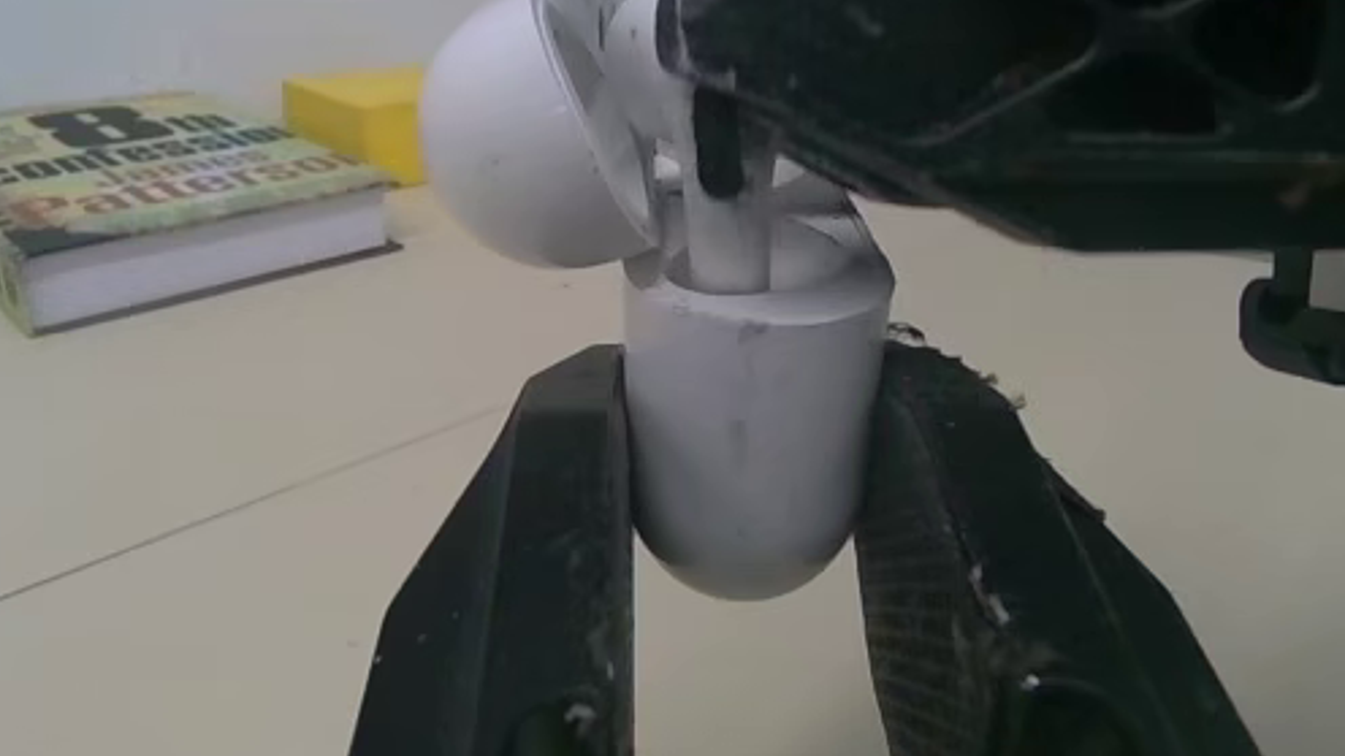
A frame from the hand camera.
Prompt: Looking at the lid located at (519, 131), how wide is it in inches? Format: JSON
Response: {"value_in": 0.6}

Prompt: What depth would a depth sensor at the camera report for the white earbud case located at (749, 424) in inches? Format: JSON
Response: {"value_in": 3.0}

Prompt: Camera-to-lid located at (519, 131) range in inches? Format: JSON
Response: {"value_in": 2.8}

